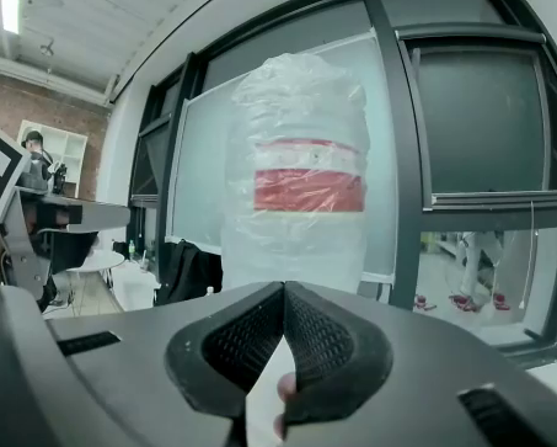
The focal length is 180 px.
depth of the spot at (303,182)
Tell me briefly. About 9.2 inches.
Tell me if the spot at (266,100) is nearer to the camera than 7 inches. No.
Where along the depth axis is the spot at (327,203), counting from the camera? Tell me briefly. About 9.3 inches.
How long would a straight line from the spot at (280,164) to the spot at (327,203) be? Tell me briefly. Estimated: 3.2 inches.
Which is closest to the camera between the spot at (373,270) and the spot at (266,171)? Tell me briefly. The spot at (266,171), it seems.
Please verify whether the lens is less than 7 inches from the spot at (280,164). No.
